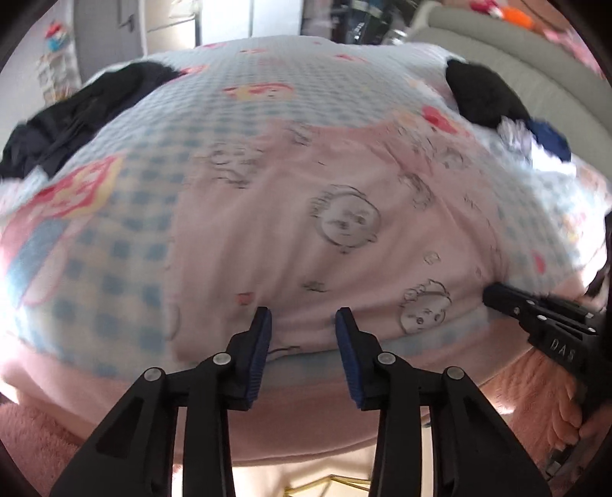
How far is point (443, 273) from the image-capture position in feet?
0.452

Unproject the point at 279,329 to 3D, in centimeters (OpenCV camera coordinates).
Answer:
(-1.1, 4.0, 11.9)

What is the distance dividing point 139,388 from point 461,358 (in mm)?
174

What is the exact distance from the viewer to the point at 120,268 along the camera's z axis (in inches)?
5.08

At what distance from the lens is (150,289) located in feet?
0.409

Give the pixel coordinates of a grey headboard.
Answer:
(536, 69)

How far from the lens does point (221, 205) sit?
15.3 centimetres

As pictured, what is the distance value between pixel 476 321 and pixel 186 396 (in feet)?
0.595

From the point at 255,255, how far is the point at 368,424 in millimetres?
113

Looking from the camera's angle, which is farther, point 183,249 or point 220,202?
point 220,202

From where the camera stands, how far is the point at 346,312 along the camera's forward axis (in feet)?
0.367

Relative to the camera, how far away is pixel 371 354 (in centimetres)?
8.1

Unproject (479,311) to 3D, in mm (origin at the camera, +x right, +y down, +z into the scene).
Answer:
(135, 43, 136)

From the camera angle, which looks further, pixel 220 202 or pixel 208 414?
pixel 220 202

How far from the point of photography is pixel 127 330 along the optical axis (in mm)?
107

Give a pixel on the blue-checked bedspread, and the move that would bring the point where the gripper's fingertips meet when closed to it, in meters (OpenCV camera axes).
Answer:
[126, 244], offset (-0.130, -0.042, 0.011)

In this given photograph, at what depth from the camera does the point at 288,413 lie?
0.097m

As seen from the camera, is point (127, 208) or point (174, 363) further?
point (127, 208)

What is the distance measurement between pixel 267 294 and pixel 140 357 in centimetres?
8.4

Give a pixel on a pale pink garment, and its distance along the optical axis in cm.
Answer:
(306, 214), 14.6 cm
